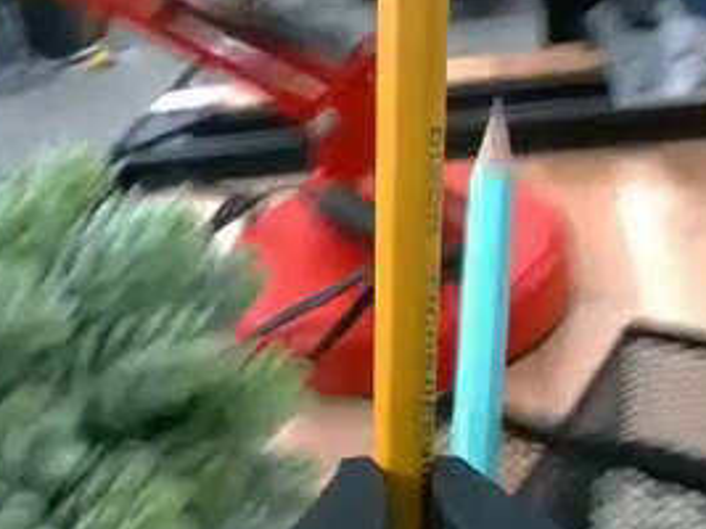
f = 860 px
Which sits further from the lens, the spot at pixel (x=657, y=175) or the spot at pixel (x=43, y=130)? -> The spot at pixel (x=43, y=130).
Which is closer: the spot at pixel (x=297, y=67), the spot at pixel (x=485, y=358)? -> The spot at pixel (x=485, y=358).
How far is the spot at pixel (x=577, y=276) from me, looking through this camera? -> 36.7 cm.
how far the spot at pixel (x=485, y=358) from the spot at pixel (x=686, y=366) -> 11.7 cm.
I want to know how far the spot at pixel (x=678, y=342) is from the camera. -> 23.3 cm.
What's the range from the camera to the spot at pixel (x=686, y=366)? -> 23.2 cm.
